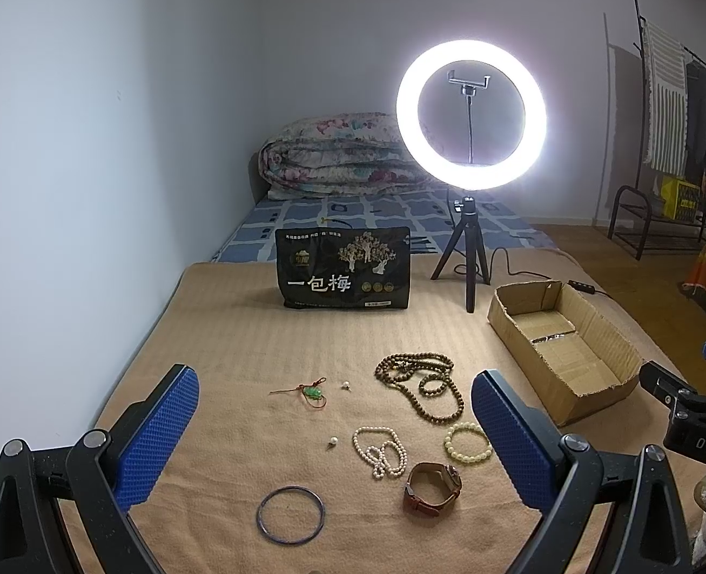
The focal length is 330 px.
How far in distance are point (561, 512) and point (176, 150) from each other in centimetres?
83.0

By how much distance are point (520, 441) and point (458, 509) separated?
0.934ft

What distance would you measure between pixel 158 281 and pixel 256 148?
3.069 feet

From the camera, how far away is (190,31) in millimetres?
597

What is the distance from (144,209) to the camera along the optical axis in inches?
21.14

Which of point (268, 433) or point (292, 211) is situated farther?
point (292, 211)

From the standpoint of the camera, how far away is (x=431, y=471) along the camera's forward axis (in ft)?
1.057

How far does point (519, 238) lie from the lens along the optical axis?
0.910 meters

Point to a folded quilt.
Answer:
(347, 156)

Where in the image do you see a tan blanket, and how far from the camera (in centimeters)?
(234, 345), 51.5 centimeters

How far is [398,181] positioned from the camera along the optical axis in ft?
4.280

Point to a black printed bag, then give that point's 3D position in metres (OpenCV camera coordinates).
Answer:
(344, 269), at (-0.014, -0.030, 0.583)

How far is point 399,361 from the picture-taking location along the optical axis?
1.574 feet

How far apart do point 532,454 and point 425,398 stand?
36.7 centimetres

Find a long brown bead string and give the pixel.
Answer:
[420,383]

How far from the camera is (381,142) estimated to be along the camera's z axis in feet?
3.929

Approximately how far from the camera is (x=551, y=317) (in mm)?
538

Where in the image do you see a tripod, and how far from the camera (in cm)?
(470, 113), 48.0 cm

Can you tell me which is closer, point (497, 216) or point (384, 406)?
point (384, 406)

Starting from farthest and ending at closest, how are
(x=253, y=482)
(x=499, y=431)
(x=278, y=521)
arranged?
(x=253, y=482), (x=278, y=521), (x=499, y=431)

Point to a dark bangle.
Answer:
[290, 514]

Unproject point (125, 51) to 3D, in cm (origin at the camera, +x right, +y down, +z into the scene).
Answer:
(-40.3, -42.3, 37.7)

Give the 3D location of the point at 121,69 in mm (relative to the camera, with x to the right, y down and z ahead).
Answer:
(-404, -384, 387)
